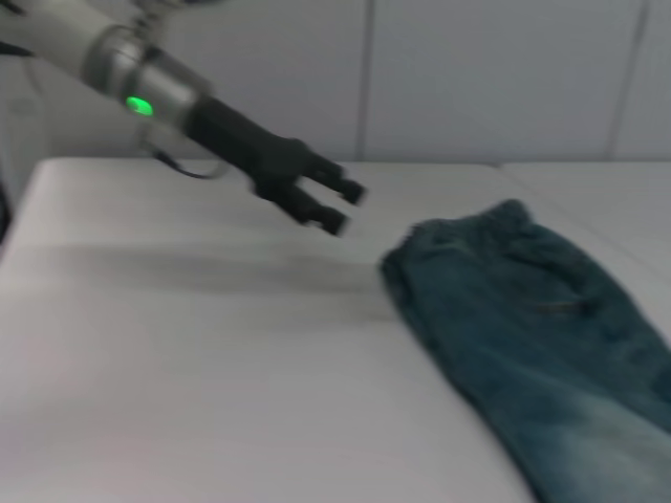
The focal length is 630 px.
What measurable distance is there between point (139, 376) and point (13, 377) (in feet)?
0.240

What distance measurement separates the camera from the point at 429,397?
0.401 meters

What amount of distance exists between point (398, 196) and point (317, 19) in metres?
0.226

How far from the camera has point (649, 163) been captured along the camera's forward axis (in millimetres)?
958

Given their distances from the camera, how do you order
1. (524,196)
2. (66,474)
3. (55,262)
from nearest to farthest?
(66,474) < (55,262) < (524,196)

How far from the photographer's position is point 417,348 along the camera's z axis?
0.451 meters

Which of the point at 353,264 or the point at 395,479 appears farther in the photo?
the point at 353,264

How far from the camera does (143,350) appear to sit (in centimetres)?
42.1

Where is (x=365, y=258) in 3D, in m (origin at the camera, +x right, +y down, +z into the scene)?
(0.021, 0.005, 0.577)

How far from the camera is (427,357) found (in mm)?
441

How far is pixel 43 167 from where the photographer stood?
0.723 metres

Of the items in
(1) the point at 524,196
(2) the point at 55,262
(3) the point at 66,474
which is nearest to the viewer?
(3) the point at 66,474

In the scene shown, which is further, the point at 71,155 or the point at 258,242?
the point at 71,155

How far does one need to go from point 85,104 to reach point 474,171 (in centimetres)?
49.4

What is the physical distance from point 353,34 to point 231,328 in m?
0.448

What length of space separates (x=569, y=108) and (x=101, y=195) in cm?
61.3

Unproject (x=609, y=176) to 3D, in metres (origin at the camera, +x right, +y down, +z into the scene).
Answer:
(0.367, -0.105, 0.880)

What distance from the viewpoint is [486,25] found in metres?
0.787

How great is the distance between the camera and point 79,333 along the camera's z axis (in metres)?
0.432

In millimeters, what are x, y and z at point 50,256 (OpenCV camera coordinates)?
(-241, 3, 530)

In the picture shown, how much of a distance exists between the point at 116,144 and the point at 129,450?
0.530m

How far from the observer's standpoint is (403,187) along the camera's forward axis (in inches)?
30.28

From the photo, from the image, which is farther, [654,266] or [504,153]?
[504,153]
